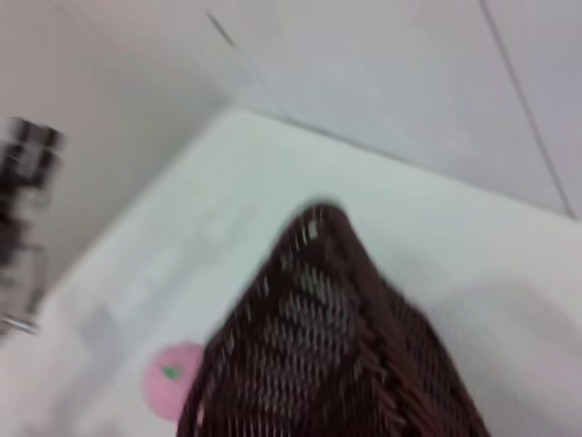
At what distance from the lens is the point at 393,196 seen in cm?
59.9

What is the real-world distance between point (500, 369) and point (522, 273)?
0.084m

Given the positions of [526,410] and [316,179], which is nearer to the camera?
[526,410]

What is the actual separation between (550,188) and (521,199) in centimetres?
4.9

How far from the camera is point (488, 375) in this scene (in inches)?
16.63

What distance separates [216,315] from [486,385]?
32.3 centimetres

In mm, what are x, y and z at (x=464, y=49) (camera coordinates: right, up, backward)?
(112, 114, -372)

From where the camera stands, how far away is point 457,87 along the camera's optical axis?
41.3cm

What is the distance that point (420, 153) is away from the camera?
0.556 metres

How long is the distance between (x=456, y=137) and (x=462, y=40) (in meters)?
0.125

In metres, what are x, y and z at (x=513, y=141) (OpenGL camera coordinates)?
(0.165, 0.060, -0.423)

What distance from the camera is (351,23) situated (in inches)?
17.34

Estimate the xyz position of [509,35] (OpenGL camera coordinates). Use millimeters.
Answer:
(126, 109, -330)

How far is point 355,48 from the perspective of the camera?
18.57 inches

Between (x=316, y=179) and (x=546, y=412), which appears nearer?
(x=546, y=412)

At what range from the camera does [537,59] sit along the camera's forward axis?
33.0 centimetres

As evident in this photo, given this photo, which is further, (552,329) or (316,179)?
(316,179)

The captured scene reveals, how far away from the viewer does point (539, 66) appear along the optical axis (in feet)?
1.098

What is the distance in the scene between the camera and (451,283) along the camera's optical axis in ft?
1.604

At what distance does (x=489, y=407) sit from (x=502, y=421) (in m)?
0.014

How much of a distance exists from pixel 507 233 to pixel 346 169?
0.237 m
